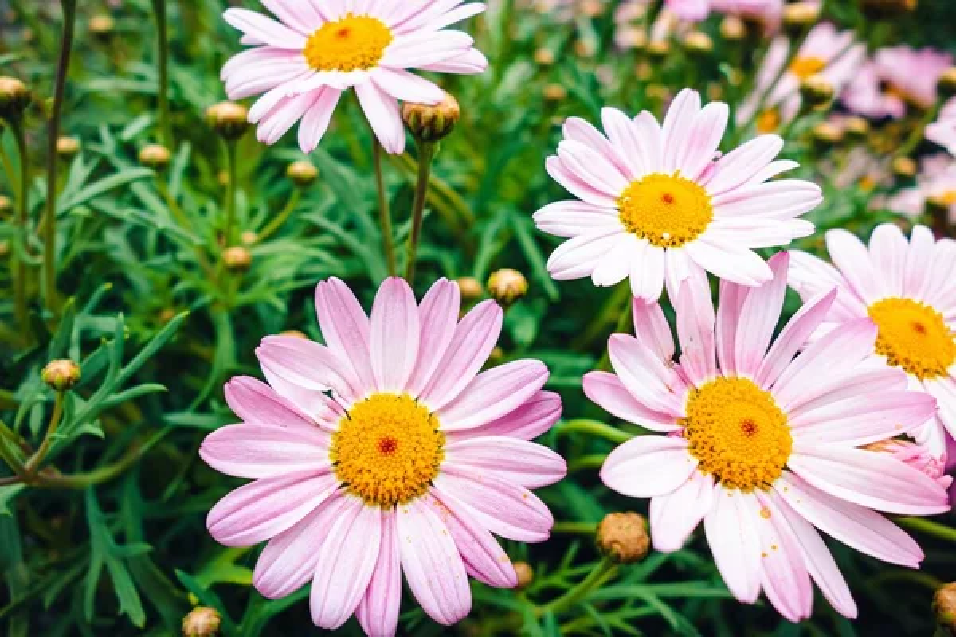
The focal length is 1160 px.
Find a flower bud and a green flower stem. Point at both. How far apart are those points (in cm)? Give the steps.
Flower bud: at (432, 118), depth ≈ 18.8 cm
Green flower stem: at (419, 206), depth ≈ 19.4 cm
Gap in the image plane ≈ 1.4 cm
Depth gap = 19.4 - 18.8 = 0.6 cm
Distance = √(gap in the image plane² + depth gap²) = √(1.4² + 0.6²) = 1.5 cm
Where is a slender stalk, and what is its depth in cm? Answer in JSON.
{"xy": [21, 230], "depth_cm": 22.9}
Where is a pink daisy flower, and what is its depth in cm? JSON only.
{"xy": [764, 441], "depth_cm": 18.1}
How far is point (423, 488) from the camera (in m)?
0.183
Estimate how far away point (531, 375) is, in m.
0.177
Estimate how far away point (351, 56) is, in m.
0.200
